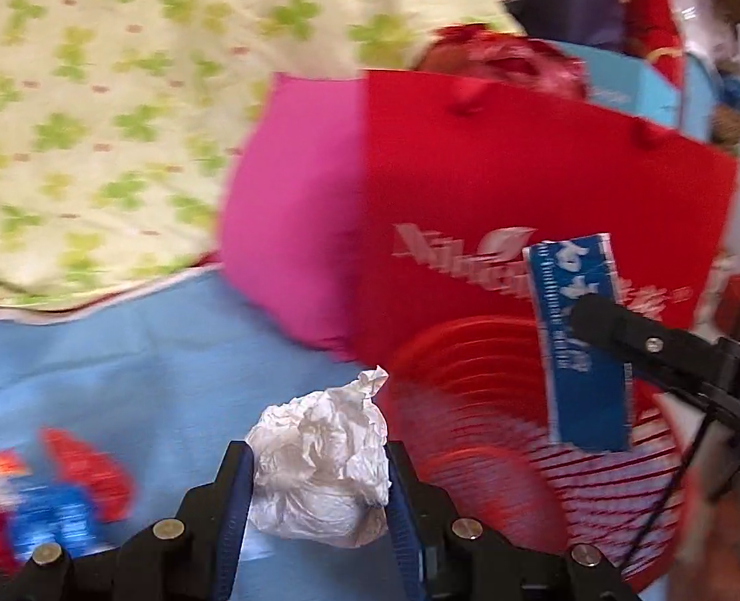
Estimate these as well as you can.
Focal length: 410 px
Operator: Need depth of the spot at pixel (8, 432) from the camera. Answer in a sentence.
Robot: The spot at pixel (8, 432) appears at a camera distance of 345 millimetres.
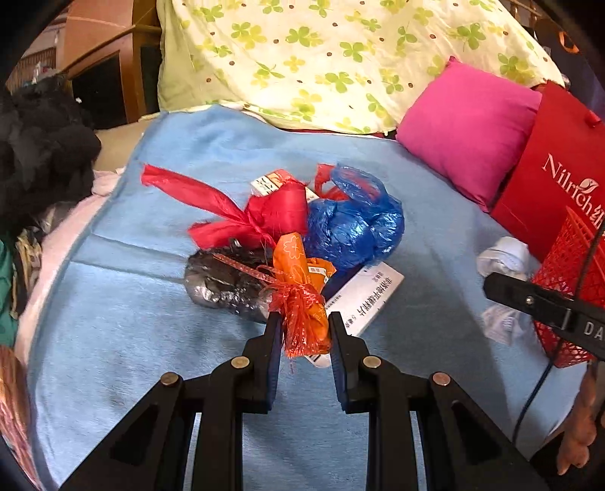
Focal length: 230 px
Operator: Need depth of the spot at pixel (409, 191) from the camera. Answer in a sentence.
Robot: The spot at pixel (409, 191) appears at a camera distance of 356 millimetres.
